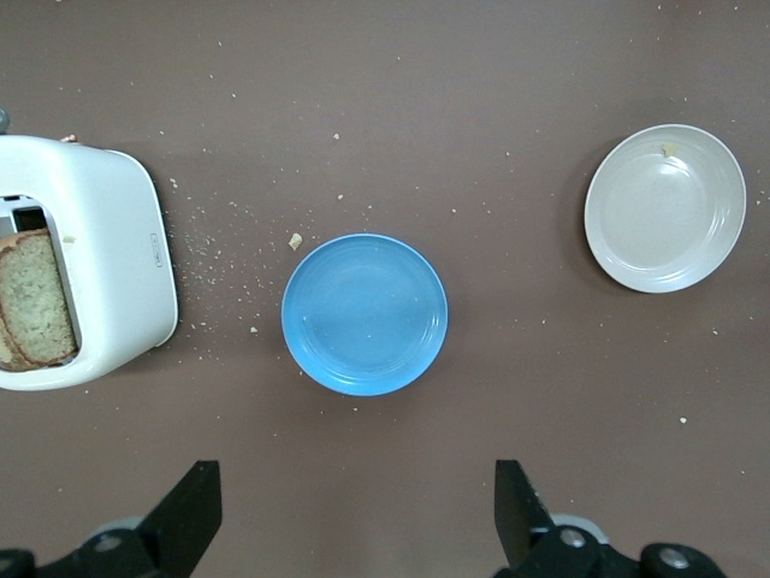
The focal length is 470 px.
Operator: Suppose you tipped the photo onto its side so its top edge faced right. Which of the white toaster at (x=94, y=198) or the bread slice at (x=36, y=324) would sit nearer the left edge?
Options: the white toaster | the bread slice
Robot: the bread slice
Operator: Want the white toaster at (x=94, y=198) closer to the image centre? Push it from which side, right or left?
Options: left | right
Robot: left
